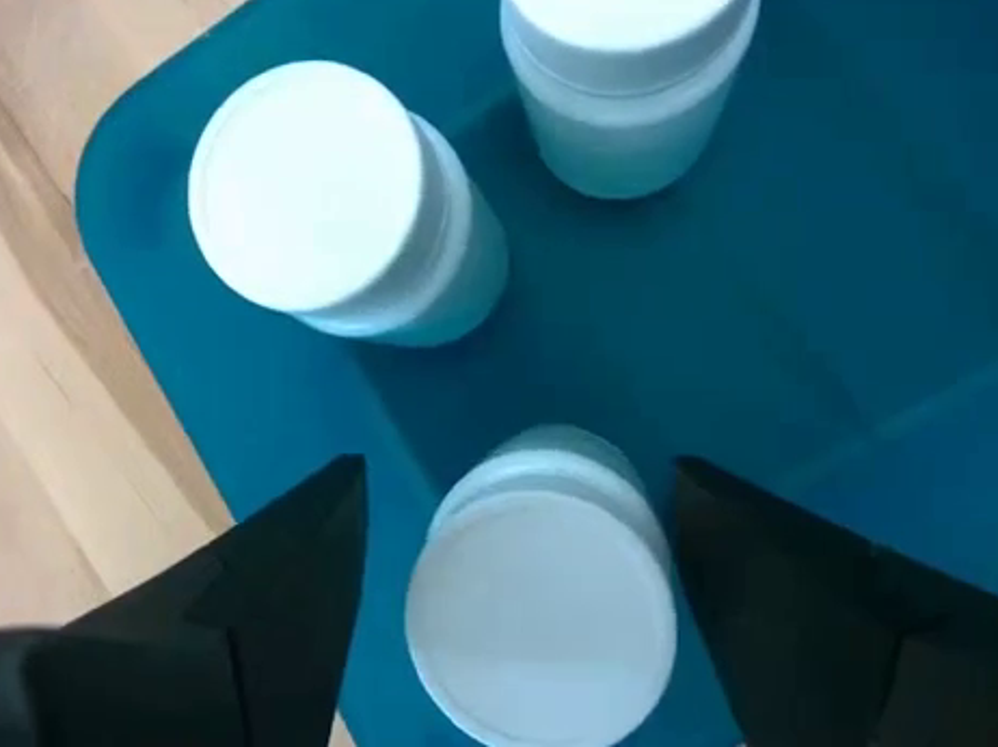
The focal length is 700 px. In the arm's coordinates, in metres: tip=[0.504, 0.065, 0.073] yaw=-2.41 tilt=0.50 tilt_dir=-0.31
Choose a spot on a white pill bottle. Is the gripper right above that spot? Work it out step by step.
White pill bottle: pixel (543, 605)
Where the gripper would land: (522, 487)
Gap right in the picture ≈ 0.006 m
Gap up in the picture ≈ -0.013 m
Picture right, in the arm's axes = (cos(yaw), sin(yaw)) = (cos(-2.41), sin(-2.41)) = (-0.744, -0.668)
Picture up, in the arm's axes = (-sin(yaw), cos(yaw)) = (0.668, -0.744)
Move = gap right * picture right + gap up * picture up = 0.006 * (-0.744, -0.668) + (-0.013) * (0.668, -0.744) = (-0.013, 0.006) m
New position = tip + move = (0.504, 0.065) + (-0.013, 0.006) = (0.491, 0.071) m
Distance to move = sqrt((-0.013)^2 + 0.006^2) = 0.014 m
Lined up (within 0.02 m)? 0.014 < 0.02, so yes
